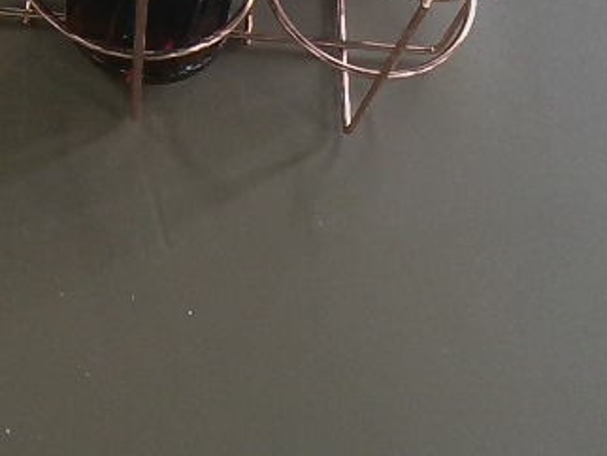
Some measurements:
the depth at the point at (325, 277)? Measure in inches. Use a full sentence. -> The distance between the lens and the point at (325, 277) is 14.4 inches.
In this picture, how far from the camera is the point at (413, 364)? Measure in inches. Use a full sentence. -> Relative to the camera, the point at (413, 364) sits at a depth of 14.3 inches.
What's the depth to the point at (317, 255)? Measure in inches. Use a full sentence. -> The point at (317, 255) lies at roughly 14.5 inches from the camera.
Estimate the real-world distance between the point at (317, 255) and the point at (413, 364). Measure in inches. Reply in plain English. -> Straight-line distance, the point at (317, 255) to the point at (413, 364): 2.4 inches.
